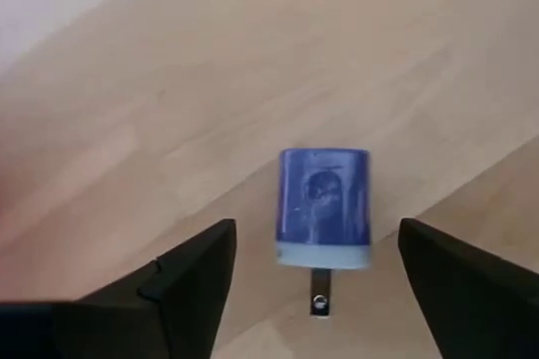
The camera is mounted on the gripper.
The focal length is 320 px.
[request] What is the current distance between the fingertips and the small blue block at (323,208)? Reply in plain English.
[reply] Distance from the fingertips to the small blue block at (323,208): 1.9 cm.
